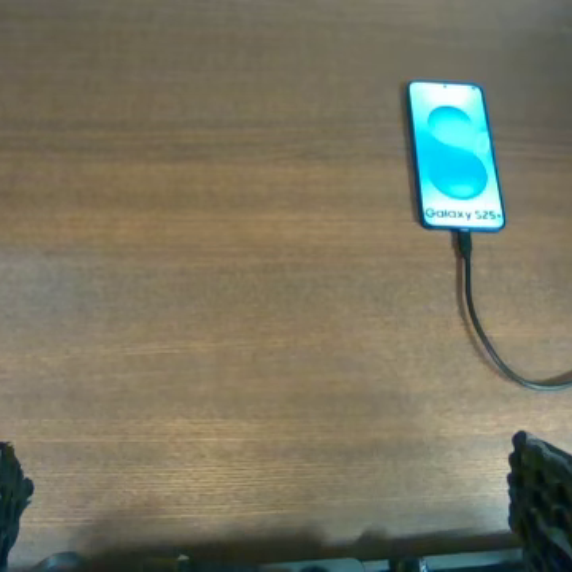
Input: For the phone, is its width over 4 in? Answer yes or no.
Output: no
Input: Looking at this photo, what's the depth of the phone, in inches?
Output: About 18.8 in.
